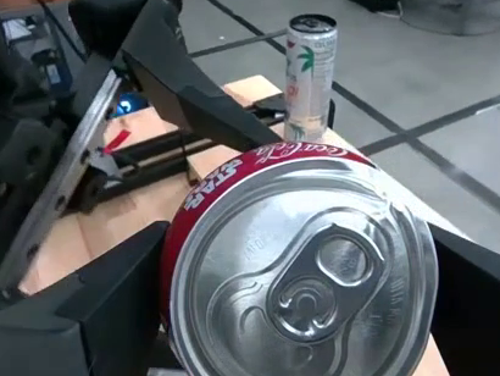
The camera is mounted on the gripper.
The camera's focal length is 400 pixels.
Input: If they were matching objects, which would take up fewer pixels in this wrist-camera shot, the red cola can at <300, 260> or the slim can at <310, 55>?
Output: The slim can
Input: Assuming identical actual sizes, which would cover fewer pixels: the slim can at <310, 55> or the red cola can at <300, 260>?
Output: The slim can
